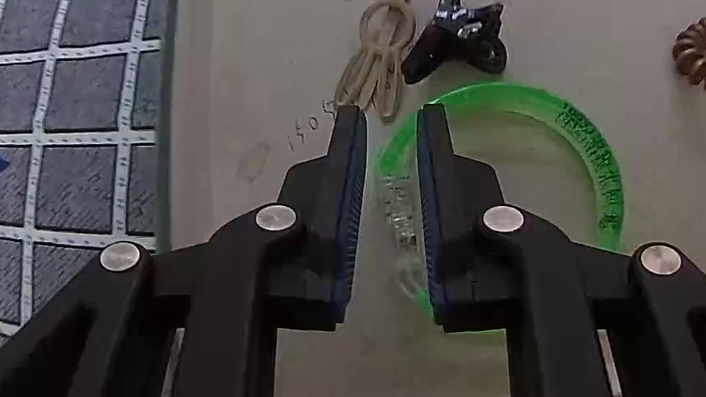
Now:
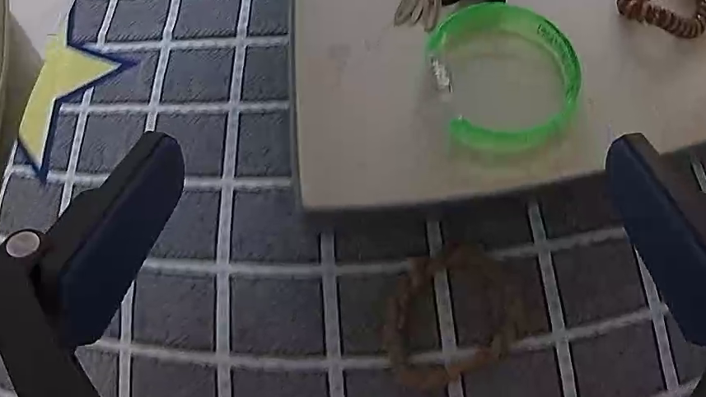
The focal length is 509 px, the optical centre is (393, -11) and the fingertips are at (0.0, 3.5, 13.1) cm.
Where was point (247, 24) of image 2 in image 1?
[131, 108]
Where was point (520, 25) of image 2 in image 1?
[530, 108]
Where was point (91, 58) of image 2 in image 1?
out of view
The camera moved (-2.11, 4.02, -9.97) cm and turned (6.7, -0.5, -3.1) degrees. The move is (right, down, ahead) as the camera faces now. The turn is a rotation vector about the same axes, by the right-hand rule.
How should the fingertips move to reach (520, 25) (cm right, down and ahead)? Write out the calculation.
Same point in image 1: (530, 108)
Lens distortion: small
With the camera's turn undone = (530, 108) rotated by (-6.7, 0.5, 3.1) degrees = (531, 181)
Disparity in y = 181 - 25 = 156 px
Pixels from centre = 181 - (-11) = 192 px
Depth = (focal length * move down - pixels from centre * move ahead) / disparity = (509 * 4.02 - 192 * (-9.97)) / 156 = (2046.18 - (-1914.24)) / 156 = 3960.42 / 156 = 25.4 cm
Right of the camera: about 6.5 cm
Down from the camera: about 1.8 cm
Offset = (right, down, depth) - fingertips = (6.5, 1.8, 25.4) - (0.0, 3.5, 13.1) = (6.5, -1.7, 12.3) cm
Between the fingers? no
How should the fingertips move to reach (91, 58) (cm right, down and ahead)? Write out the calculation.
Same point in image 1: out of view, so can't triangulate
Depth by eye: about 24.6 cm
Right of the camera: about -16.8 cm
Down from the camera: about 3.8 cm
Offset = (right, down, depth) - fingertips = (-16.8, 3.8, 24.6) - (0.0, 3.5, 13.1) = (-16.8, 0.3, 11.5) cm
Between the fingers? no
